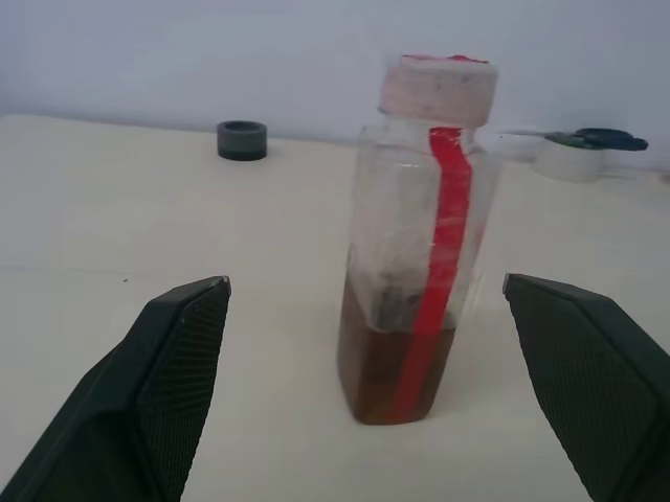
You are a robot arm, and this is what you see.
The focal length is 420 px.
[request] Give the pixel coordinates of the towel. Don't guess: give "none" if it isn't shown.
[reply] none
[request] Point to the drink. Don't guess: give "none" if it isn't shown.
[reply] 397,367
